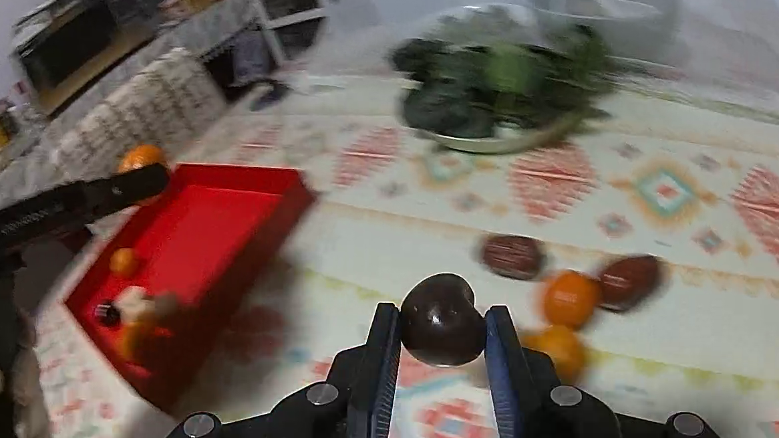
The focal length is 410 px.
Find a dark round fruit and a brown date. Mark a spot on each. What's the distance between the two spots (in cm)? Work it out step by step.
Dark round fruit: at (444, 327), depth ≈ 11.2 cm
Brown date: at (512, 257), depth ≈ 24.3 cm
Gap across the image ≈ 4.4 cm
Depth gap = 24.3 − 11.2 = 13.1 cm
Straight-line distance = √(gap across the image² + depth gap²) = √(4.4² + 13.1²) = 13.8 cm
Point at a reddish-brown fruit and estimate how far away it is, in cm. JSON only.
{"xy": [633, 278], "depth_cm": 20.5}
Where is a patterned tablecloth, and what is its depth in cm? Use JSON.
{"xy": [678, 390], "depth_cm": 17.5}
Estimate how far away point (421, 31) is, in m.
0.54
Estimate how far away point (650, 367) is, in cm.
19.0
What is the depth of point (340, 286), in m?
0.29
